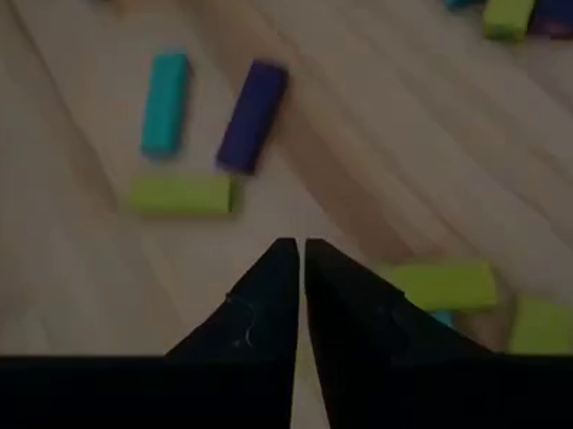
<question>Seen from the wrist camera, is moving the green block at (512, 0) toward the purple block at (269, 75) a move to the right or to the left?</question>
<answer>left</answer>
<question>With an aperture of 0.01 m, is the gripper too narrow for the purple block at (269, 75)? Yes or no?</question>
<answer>yes</answer>
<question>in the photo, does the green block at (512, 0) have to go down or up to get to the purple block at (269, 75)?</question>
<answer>down</answer>
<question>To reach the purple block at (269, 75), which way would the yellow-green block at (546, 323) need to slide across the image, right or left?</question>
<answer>left</answer>
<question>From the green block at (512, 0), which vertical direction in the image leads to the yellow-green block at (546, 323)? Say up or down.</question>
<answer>down</answer>
